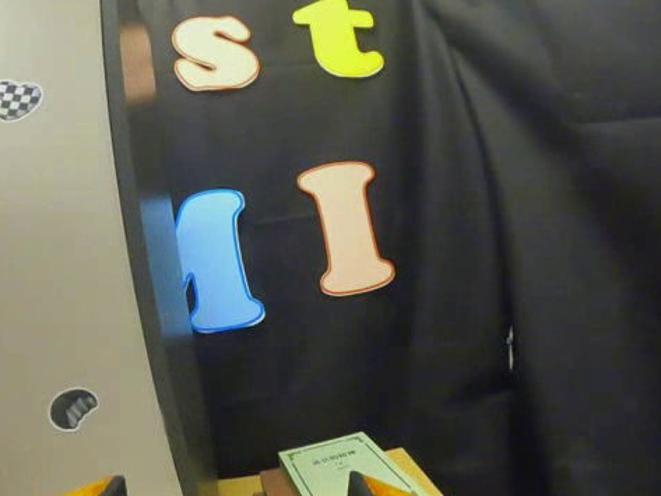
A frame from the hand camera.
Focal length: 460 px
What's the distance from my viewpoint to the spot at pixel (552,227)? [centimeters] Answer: 78.5
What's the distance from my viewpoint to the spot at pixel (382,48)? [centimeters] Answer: 103.6
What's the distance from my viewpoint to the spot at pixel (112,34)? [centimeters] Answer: 36.4
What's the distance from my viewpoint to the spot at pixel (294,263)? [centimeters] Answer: 95.9
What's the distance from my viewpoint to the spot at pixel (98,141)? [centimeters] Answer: 35.5
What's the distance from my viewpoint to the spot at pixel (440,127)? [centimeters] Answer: 98.1
